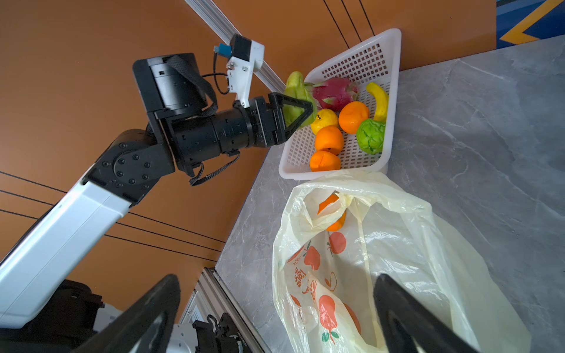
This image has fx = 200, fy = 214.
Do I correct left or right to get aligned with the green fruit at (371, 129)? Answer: right
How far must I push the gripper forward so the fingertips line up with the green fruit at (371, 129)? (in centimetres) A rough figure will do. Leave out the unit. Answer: 35
